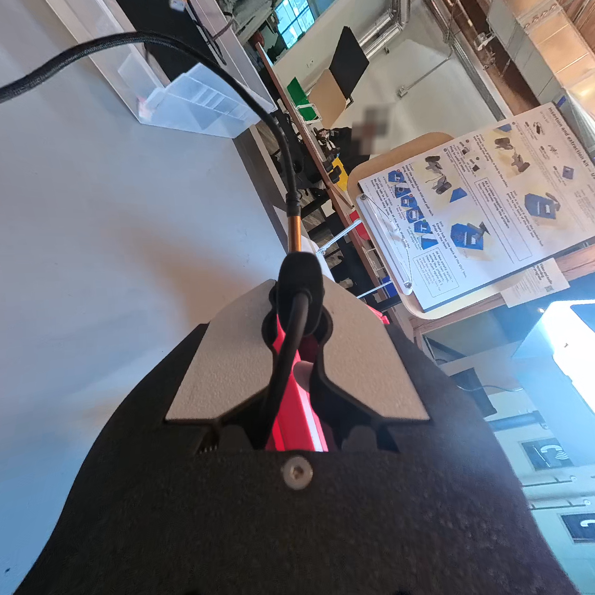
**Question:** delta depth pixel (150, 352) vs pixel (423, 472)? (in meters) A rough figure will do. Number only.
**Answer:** 0.12

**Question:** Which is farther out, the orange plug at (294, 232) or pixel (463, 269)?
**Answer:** pixel (463, 269)

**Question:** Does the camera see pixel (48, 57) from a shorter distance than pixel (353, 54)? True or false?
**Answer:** True.

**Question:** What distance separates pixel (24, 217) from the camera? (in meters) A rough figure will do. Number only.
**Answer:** 0.15

